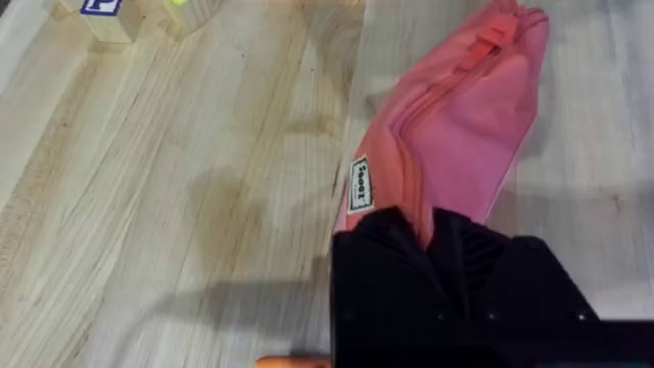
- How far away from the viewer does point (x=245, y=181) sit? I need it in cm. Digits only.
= 27.7
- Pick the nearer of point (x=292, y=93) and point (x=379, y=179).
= point (x=379, y=179)
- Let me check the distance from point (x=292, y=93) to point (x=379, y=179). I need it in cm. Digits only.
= 15.3
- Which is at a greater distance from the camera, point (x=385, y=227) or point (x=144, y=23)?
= point (x=144, y=23)
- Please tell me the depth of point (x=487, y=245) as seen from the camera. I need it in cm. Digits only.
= 13.7
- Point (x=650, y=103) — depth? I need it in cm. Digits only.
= 31.3
